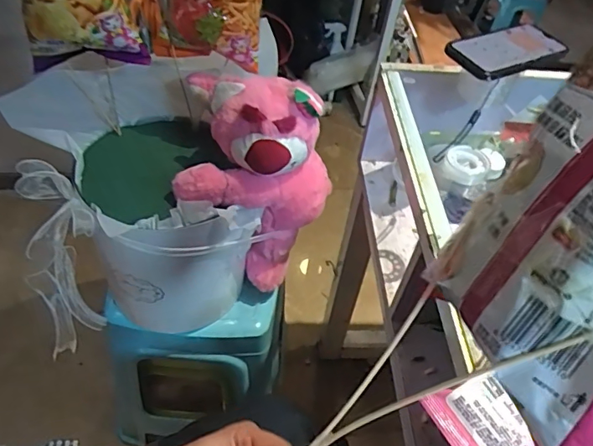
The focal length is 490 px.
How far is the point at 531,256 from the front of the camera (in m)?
0.201

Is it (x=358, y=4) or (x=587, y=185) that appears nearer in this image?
(x=587, y=185)

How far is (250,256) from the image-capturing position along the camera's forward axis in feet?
2.473

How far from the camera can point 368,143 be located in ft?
2.557

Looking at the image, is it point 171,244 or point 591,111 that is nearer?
point 591,111

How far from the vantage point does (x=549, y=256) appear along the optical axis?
194 mm

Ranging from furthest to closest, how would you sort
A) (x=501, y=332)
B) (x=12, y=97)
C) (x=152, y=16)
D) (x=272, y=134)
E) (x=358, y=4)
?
(x=358, y=4)
(x=152, y=16)
(x=12, y=97)
(x=272, y=134)
(x=501, y=332)

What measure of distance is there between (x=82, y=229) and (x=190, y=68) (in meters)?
0.278

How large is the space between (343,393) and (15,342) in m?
0.810

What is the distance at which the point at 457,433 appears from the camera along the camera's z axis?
0.339 m

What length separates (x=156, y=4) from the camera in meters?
1.411

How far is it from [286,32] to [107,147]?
3.336ft

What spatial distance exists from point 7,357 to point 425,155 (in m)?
1.114

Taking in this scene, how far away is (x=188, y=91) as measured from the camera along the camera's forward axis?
0.660m

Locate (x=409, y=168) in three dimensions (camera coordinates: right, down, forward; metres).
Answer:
(0.129, -0.062, 0.564)

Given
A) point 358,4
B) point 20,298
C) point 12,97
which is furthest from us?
point 358,4

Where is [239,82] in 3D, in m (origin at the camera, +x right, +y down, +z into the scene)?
(-0.068, -0.166, 0.582)

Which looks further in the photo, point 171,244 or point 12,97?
point 12,97

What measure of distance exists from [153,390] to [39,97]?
0.563m

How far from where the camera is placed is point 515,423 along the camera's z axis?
1.112 feet

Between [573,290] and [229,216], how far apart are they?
46.2 cm

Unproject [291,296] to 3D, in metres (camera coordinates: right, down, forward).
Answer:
(-0.014, 0.195, 1.312)

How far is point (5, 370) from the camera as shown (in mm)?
1168
